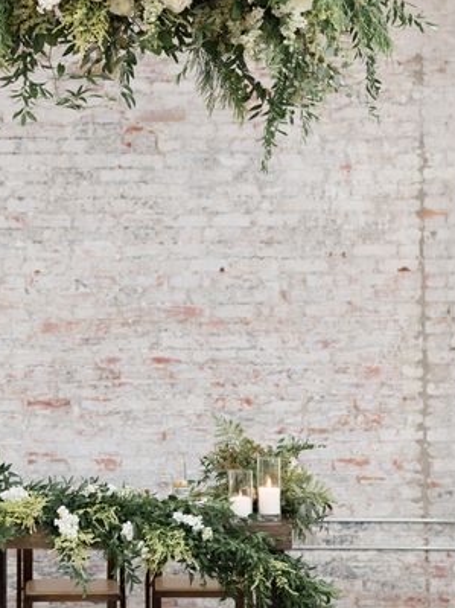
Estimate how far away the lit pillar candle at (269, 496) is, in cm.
513.7
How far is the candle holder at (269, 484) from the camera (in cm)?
517.2
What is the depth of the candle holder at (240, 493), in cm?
518.8
